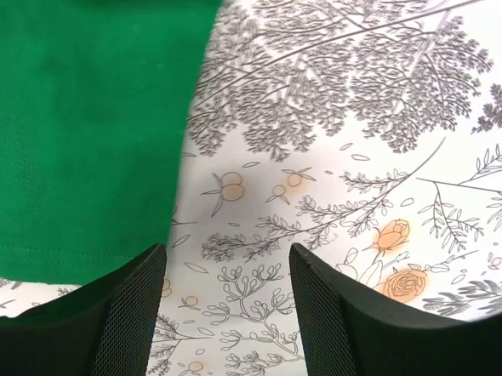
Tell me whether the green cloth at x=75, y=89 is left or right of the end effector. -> Going by the photo, left.
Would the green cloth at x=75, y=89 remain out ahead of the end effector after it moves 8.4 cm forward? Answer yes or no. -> no
